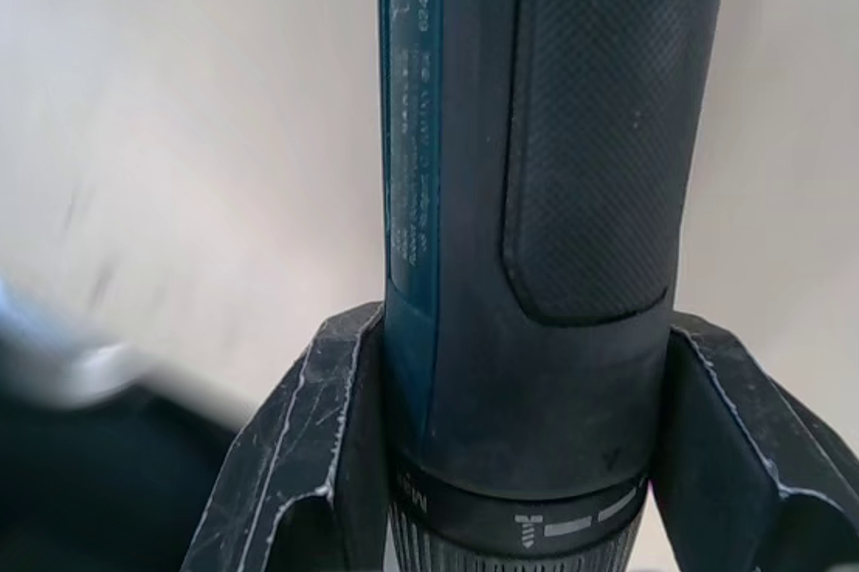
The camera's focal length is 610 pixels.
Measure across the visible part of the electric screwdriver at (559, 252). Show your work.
True size ≈ 3.3 cm
Opposite edges: (386, 252), (676, 252)
Size in pixels = 676 - 386 = 290 px
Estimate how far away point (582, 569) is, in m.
0.080
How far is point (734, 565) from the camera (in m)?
0.065
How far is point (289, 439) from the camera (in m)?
0.063
